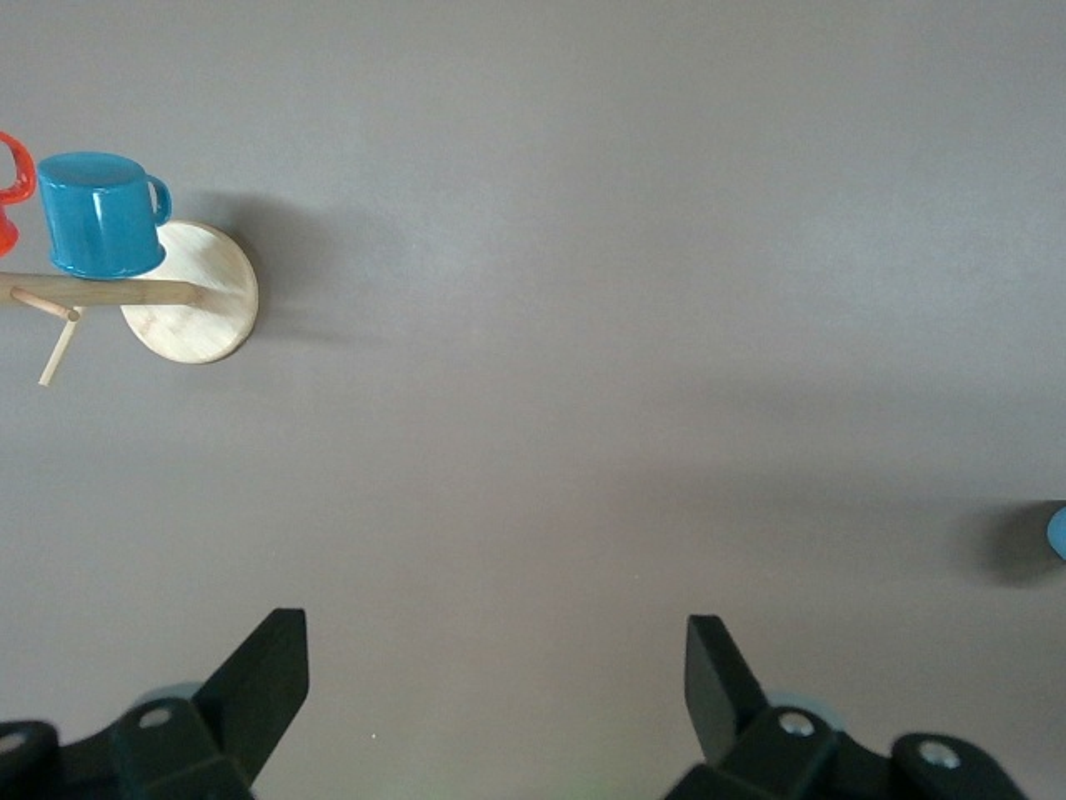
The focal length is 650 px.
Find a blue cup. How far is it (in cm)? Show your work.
Pixel: (102, 212)
Opposite edges: (101, 153), (112, 279)
Apparent size = √((112 − 101)² + (279 − 153)²) = 126 px
Actual size ≈ 9.1 cm
Depth = focal length × actual size ÷ apparent size = 650 × 9.1 ÷ 126 = 46.9 cm
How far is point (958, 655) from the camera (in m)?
0.625
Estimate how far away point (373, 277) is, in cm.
59.3
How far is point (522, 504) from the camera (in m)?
0.621
